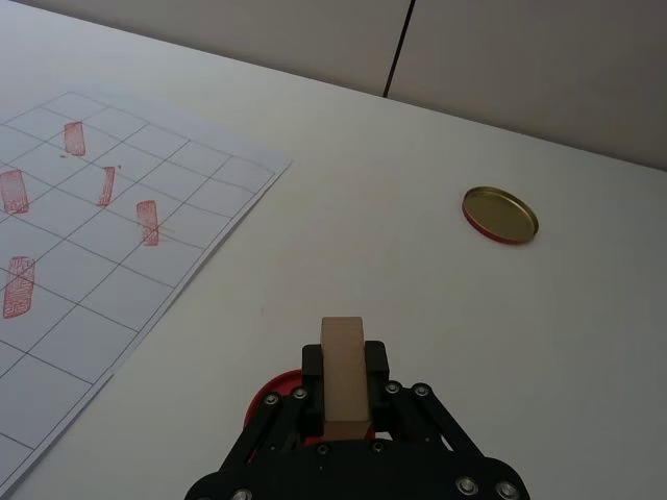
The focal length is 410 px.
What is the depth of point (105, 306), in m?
0.248
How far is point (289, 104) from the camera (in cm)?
41.8
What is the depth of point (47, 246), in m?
0.263
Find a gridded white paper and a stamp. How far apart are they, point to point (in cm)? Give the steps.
Gridded white paper: pixel (102, 271), depth: about 26.0 cm
Stamp: pixel (17, 304), depth: about 23.7 cm
Gap in the image plane: about 4.2 cm
Depth gap = 26.0 - 23.7 = 2.3 cm
Distance = sqrt(gap in the image plane^2 + depth gap^2) = sqrt(4.2^2 + 2.3^2) = 4.8 cm
